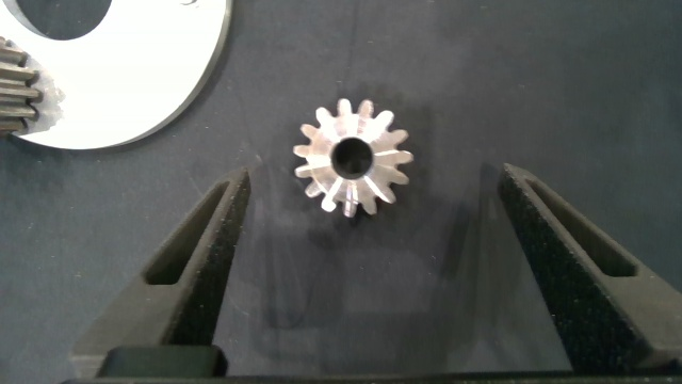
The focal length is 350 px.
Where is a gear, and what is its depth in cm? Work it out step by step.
Location: (346, 155)
Endpoints: (348, 101), (357, 205)
Apparent size = sqrt((357 - 348)**2 + (205 - 101)**2) = 104 px
Physical size ~ 3.9 cm
Distance from the camera = focal length * physical size / apparent size = 350 * 3.9 / 104 = 13.1 cm
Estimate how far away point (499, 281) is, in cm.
15.3
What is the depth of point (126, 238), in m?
0.162
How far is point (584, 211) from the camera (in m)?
0.145
